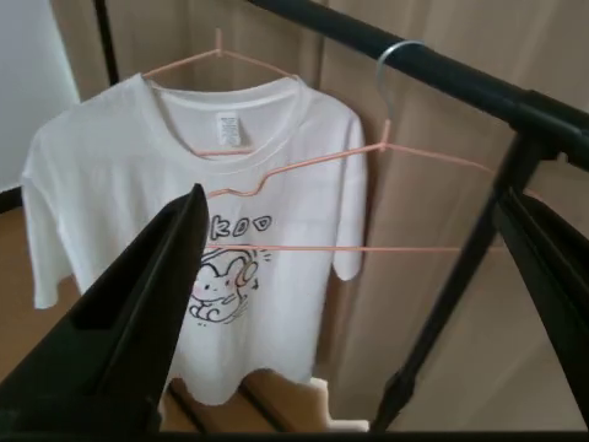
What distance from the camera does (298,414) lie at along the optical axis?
1.222 metres

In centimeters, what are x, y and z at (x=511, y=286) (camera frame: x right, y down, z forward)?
(31.5, 9.6, 55.0)

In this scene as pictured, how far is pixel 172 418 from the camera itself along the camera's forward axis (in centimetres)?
118.2

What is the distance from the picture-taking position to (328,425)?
1198 mm

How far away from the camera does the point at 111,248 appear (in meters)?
0.572

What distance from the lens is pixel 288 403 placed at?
124.6 centimetres

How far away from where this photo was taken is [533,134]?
0.817ft

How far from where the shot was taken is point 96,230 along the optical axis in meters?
0.548

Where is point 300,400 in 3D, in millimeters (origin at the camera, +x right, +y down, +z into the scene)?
(19, 572, 1251)

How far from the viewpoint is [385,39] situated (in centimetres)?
31.2

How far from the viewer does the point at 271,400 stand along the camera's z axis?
1248mm
